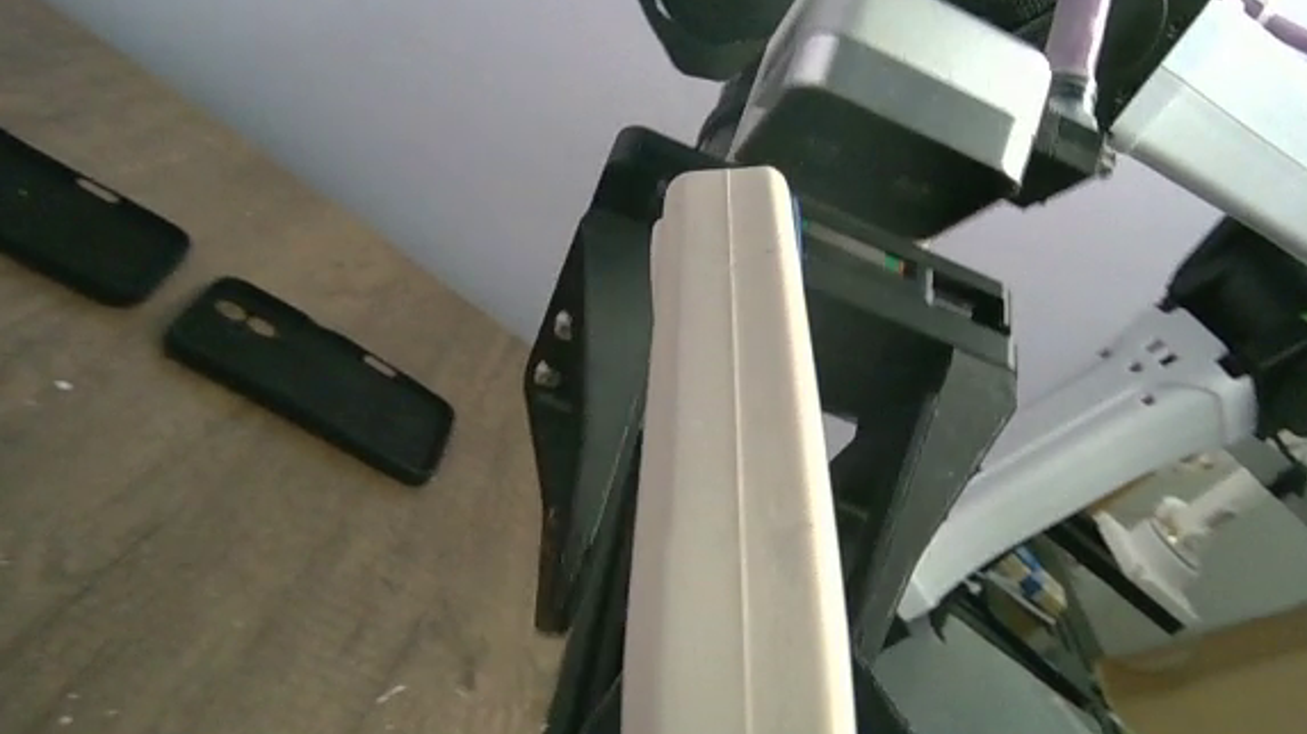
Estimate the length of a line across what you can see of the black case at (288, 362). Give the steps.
True span ≈ 15.1 cm
Opposite edges: (188, 308), (444, 447)
Span in the image = sqrt((444 - 188)^2 + (447 - 308)^2) = 291 px
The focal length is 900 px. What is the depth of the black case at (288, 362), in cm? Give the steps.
Depth = focal length * true span / span in the image = 900 * 15.1 / 291 = 46.7 cm
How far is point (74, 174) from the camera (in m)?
0.470
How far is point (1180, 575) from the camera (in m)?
1.394
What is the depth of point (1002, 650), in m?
0.865
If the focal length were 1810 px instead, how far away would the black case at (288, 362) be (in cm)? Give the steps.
Depth = focal length * true span / span in the image = 1810 * 15.1 / 291 = 93.9 cm
